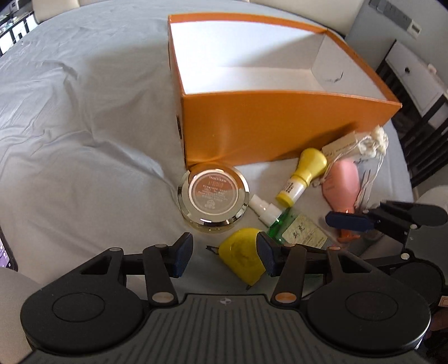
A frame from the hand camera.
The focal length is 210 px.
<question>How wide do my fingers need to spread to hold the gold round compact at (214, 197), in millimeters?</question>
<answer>Roughly 73mm.</answer>
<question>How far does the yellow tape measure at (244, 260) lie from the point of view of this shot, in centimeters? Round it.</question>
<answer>That's 19cm.</answer>
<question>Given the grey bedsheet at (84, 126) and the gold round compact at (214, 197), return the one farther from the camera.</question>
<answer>It's the grey bedsheet.</answer>
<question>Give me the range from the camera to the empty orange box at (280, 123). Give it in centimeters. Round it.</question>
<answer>About 19cm from the camera.</answer>
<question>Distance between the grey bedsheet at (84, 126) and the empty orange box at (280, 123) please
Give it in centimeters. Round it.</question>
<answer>That's roughly 27cm.</answer>
